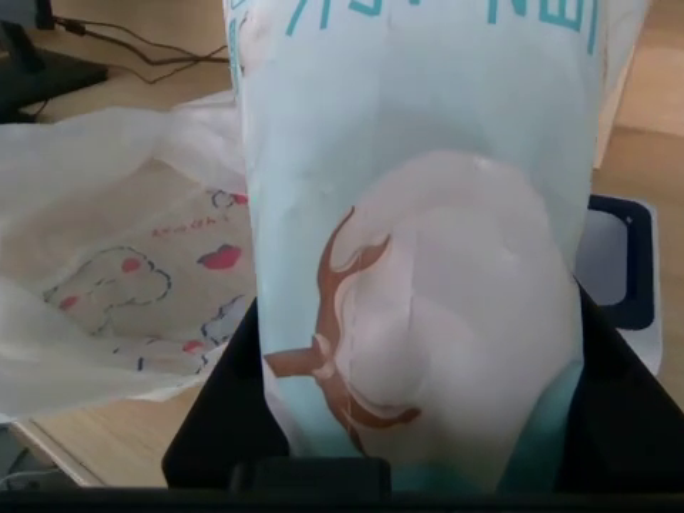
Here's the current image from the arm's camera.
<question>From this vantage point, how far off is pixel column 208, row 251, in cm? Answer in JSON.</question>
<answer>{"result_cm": 37.0}</answer>
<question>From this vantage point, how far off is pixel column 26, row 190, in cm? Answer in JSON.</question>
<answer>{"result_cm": 39.4}</answer>
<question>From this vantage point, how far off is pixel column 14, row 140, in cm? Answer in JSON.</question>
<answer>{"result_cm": 37.7}</answer>
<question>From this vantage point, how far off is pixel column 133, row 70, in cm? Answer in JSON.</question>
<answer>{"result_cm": 74.6}</answer>
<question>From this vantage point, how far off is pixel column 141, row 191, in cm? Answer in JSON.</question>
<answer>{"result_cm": 44.2}</answer>
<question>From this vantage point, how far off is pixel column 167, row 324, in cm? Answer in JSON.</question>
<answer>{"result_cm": 31.9}</answer>
